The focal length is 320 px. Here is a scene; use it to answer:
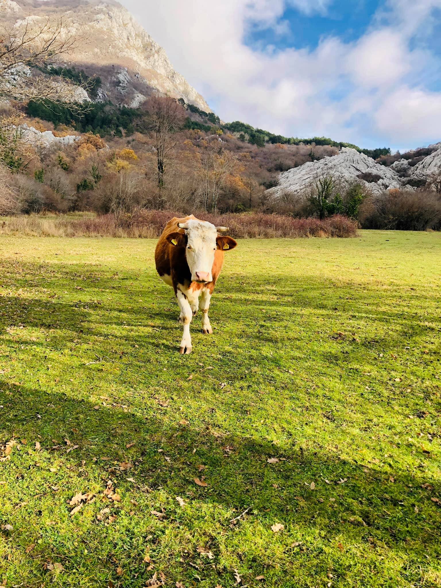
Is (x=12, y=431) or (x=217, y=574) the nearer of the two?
(x=217, y=574)

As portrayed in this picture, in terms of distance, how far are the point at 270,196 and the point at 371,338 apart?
45.5m

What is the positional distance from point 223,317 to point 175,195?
30581 mm

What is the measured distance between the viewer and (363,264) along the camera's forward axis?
1587 cm

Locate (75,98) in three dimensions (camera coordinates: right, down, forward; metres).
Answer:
(-4.19, -5.67, 9.28)

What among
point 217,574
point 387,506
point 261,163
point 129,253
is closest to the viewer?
point 217,574

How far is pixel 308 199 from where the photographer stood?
3969cm

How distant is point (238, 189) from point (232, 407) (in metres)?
47.3

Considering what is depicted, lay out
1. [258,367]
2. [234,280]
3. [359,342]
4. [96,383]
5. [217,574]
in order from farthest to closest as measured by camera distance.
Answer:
[234,280], [359,342], [258,367], [96,383], [217,574]

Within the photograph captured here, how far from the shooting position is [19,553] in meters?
2.18

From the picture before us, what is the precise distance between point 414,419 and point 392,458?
939 mm

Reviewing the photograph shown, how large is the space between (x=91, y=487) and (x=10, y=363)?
9.55ft

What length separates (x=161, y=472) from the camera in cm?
300

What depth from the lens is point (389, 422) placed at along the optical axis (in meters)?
3.93

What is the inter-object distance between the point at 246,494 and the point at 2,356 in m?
4.29

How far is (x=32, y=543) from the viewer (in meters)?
2.27

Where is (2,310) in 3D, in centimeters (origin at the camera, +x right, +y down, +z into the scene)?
(-483, 37, 710)

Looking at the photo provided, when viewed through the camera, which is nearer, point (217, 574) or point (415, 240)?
point (217, 574)

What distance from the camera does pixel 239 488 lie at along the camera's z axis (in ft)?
9.44

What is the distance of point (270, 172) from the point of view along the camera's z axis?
233 feet

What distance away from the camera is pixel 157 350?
18.9 feet

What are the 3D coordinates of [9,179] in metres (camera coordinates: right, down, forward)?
(-22.32, -12.14, 33.97)

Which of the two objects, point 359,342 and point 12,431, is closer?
point 12,431
